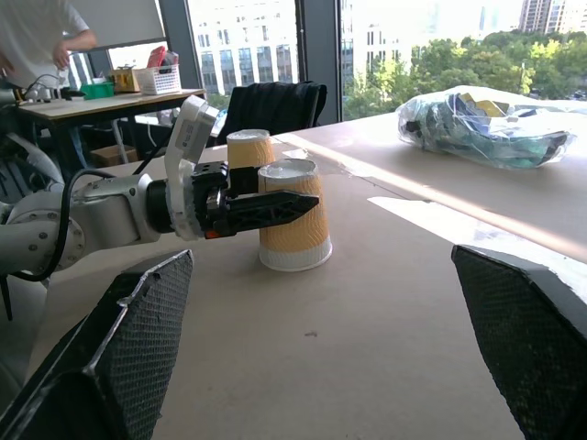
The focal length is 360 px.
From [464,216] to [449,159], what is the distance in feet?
0.684

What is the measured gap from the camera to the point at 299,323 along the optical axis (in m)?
0.264

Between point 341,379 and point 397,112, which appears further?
point 397,112

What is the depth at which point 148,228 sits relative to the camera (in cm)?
30.7

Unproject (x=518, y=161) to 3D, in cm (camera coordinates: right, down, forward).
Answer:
(32.2, -8.2, 49.8)

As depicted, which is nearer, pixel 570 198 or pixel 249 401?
pixel 249 401

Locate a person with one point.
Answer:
(36, 36)

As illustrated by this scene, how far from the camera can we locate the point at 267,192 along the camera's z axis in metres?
0.303

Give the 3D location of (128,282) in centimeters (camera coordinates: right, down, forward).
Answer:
(-3.2, 1.3, 7.3)

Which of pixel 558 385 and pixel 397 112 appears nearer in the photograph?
pixel 558 385

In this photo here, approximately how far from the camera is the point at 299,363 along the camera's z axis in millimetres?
231

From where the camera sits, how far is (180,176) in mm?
283

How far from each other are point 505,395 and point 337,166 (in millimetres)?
512

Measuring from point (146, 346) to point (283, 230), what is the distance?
0.244 m

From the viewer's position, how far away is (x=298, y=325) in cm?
26.2

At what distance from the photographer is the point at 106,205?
28.4cm

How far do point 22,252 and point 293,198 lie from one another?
0.694 ft

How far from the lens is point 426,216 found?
0.393m
